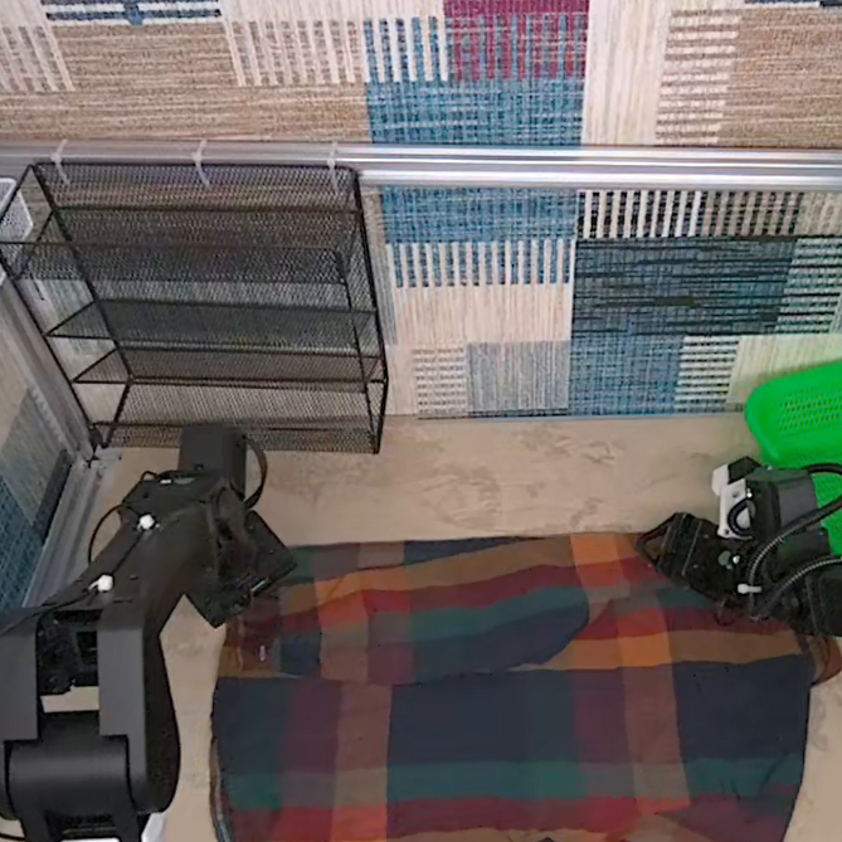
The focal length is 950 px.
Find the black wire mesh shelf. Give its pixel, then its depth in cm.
(183, 305), 112.8 cm
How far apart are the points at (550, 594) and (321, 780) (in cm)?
29.5
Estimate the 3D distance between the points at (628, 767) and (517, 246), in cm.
58.0
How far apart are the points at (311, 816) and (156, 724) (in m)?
0.375
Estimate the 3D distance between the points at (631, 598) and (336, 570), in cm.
33.3
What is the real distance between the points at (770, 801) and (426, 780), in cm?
32.9
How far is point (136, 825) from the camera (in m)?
0.552
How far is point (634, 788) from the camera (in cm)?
91.3
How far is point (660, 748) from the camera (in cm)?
94.3
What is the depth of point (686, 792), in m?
0.908
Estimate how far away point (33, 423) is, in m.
1.161
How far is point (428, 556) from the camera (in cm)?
108.8
